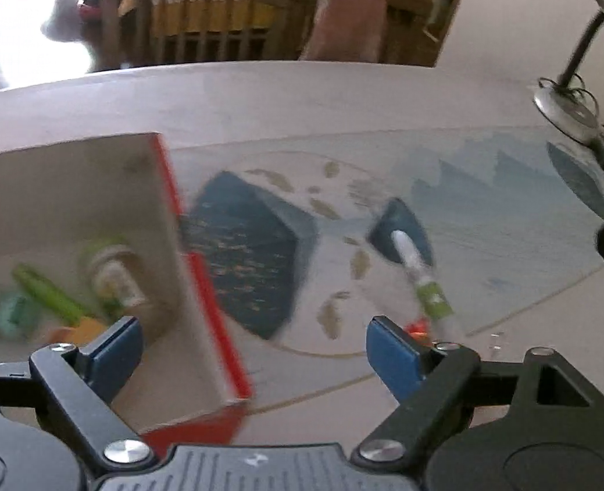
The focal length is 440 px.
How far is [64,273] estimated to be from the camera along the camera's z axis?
325 millimetres

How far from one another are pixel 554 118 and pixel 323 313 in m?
0.686

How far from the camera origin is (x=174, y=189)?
0.274 metres

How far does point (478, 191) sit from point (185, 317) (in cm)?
39.8

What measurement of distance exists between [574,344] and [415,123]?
0.370 meters

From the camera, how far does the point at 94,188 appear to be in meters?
0.315

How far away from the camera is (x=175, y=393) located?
0.959 ft

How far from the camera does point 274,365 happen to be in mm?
328

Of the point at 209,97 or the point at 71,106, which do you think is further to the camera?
the point at 209,97

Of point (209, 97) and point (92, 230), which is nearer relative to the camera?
point (92, 230)

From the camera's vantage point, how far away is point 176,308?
1.042 ft

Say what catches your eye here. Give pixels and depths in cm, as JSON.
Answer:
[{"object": "white-and-green tube", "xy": [423, 280], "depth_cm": 39.8}, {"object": "green tube", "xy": [51, 297], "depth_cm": 29.7}, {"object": "red-edged cardboard box", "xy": [167, 181], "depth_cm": 28.0}, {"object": "small jar", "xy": [115, 280], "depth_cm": 29.1}]

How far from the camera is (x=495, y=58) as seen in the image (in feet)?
3.725

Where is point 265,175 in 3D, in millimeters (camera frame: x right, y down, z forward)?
(-38, -74, 458)

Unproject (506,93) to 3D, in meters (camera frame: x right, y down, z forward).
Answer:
(0.415, -0.293, 0.767)

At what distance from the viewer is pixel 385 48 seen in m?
1.191

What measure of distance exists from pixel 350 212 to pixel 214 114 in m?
0.208
